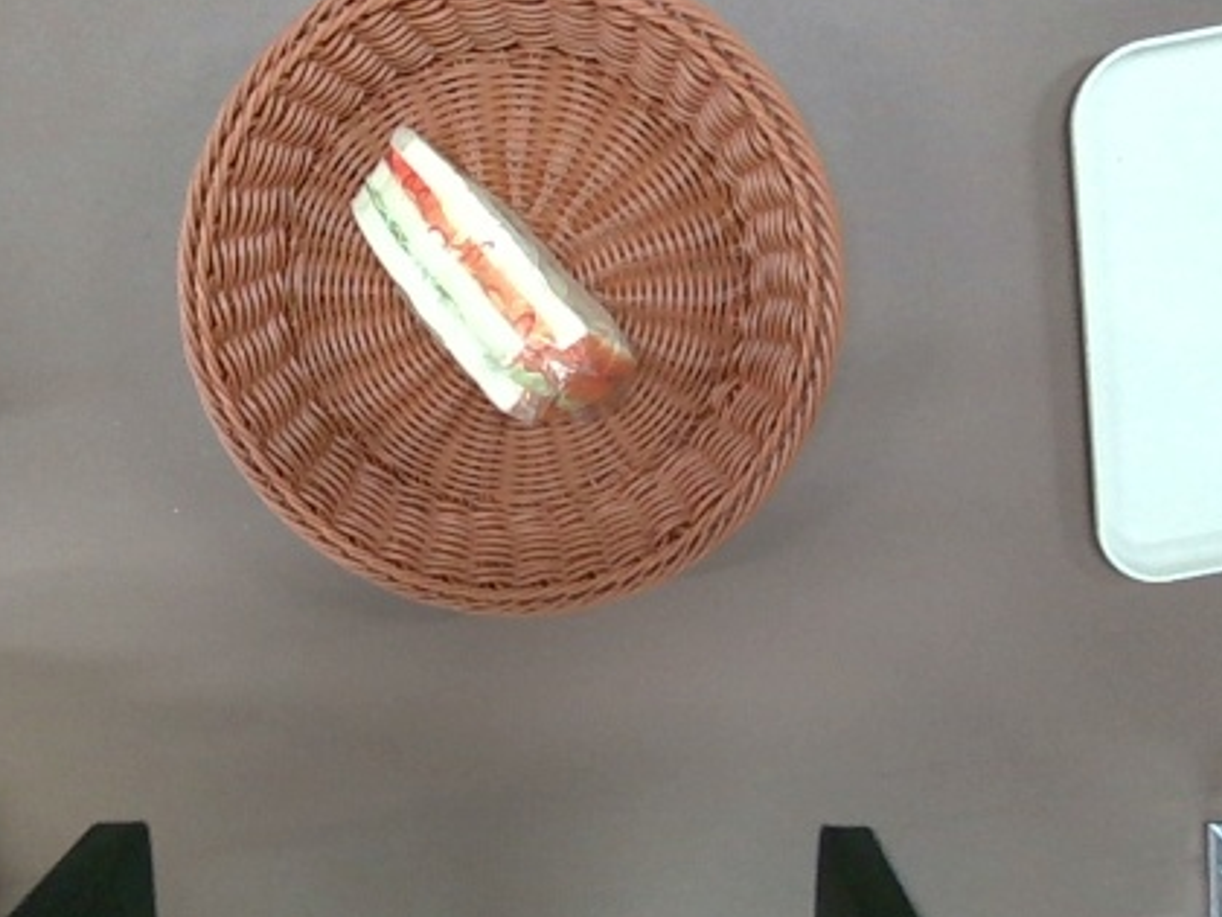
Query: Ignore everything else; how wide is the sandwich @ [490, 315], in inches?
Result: 2.2 inches
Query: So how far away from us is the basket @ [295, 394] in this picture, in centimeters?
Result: 54.4 centimeters
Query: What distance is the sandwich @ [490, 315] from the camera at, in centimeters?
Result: 44.3 centimeters
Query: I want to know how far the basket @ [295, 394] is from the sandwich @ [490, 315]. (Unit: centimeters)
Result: 14.6 centimeters
